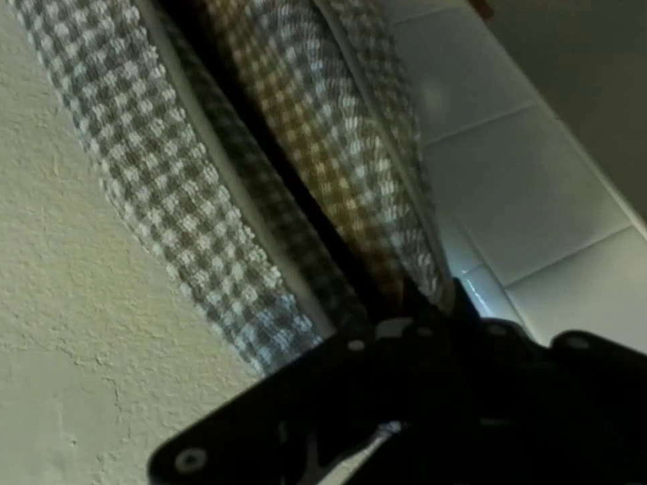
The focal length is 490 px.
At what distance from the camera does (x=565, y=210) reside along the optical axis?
1.034 feet

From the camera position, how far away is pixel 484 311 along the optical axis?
0.937 ft

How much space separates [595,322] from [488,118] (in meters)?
0.154

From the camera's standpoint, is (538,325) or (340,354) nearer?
(340,354)

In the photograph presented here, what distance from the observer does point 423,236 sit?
162 mm

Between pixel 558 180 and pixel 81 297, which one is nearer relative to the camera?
pixel 81 297

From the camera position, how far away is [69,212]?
0.316 m

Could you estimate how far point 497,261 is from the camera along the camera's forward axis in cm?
29.7

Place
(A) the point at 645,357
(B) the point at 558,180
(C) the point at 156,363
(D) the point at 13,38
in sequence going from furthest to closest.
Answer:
1. (D) the point at 13,38
2. (B) the point at 558,180
3. (C) the point at 156,363
4. (A) the point at 645,357

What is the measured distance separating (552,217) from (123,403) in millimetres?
277

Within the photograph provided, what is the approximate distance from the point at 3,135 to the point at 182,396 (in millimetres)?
214

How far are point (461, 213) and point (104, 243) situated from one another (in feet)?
0.728

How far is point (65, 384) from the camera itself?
0.272 m

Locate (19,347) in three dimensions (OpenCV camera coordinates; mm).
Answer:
(-167, 58, 280)

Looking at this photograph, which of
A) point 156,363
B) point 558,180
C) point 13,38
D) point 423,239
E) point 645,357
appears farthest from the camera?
point 13,38

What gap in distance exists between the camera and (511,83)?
14.13 inches

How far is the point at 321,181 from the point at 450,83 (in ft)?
0.697

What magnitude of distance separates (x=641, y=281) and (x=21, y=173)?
39.6cm

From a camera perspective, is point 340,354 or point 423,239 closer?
point 340,354

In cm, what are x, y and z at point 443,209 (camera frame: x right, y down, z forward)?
(7.7, -2.1, 31.3)

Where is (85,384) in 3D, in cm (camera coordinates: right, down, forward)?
(-12.8, 7.7, 27.3)

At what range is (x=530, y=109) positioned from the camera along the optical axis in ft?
1.148

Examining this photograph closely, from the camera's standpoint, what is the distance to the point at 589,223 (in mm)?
312
